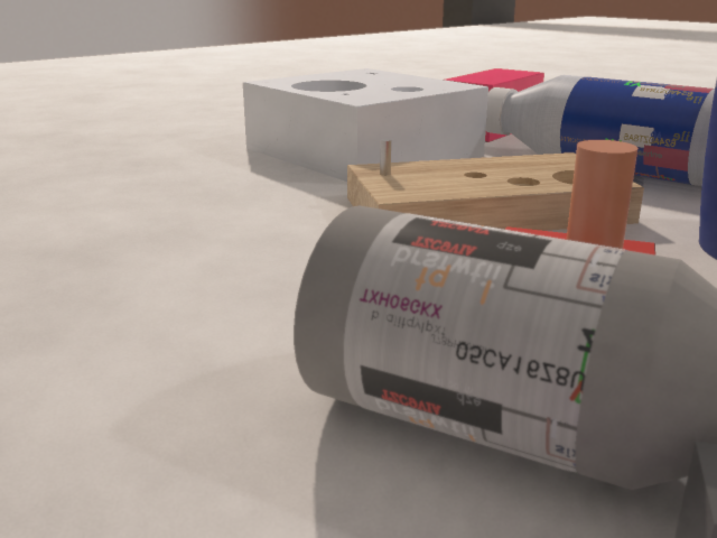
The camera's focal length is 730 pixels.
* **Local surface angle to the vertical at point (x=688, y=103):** 50 degrees
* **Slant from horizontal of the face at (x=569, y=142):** 72 degrees
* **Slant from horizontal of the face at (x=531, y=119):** 85 degrees
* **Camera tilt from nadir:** 67 degrees
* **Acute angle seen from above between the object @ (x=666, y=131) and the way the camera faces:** 51 degrees
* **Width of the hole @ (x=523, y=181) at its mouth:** 1.6 cm
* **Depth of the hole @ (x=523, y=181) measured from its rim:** 0.3 cm
